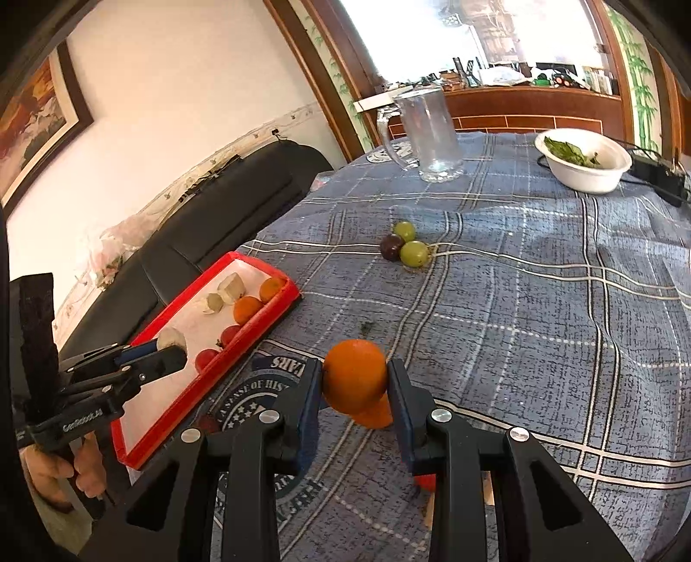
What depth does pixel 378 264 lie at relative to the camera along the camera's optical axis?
28.4cm

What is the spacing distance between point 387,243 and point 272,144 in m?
1.254

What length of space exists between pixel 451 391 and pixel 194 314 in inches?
14.38

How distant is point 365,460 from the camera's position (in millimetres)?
146

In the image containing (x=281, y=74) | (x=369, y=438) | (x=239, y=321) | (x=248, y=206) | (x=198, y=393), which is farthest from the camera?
(x=281, y=74)

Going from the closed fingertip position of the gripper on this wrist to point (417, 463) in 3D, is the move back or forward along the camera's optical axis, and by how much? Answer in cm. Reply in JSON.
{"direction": "back", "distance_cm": 6.5}

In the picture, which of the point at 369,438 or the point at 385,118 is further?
the point at 385,118

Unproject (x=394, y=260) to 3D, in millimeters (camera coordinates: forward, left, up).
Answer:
(274, -44, 39)

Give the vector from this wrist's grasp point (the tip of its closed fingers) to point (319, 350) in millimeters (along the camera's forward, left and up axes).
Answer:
(97, 30, -9)

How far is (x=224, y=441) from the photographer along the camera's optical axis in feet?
0.226

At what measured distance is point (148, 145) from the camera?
0.833 metres

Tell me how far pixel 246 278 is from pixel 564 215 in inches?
16.05

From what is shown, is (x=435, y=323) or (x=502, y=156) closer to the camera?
(x=435, y=323)

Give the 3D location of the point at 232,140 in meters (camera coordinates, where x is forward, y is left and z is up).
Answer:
(1.144, 0.651, 0.845)

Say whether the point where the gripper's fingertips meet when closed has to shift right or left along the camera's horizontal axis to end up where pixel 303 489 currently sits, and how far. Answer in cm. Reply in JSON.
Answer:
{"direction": "left", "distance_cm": 3.5}

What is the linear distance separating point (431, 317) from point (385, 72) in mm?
1473

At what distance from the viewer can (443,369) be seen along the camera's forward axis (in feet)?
0.561

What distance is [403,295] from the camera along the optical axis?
0.781 feet

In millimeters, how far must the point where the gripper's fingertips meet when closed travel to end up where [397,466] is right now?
70

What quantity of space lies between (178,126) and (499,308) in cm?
149.9

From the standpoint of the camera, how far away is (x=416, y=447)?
0.225 ft

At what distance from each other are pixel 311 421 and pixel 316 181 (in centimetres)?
108.9

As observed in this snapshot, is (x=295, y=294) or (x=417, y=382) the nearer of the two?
(x=417, y=382)

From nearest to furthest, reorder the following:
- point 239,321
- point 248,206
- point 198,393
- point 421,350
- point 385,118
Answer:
1. point 421,350
2. point 198,393
3. point 239,321
4. point 385,118
5. point 248,206

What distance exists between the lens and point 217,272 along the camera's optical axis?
394 mm

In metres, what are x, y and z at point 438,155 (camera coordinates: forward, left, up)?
(0.351, -0.132, 0.217)

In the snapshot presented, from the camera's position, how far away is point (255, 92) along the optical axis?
1126 mm
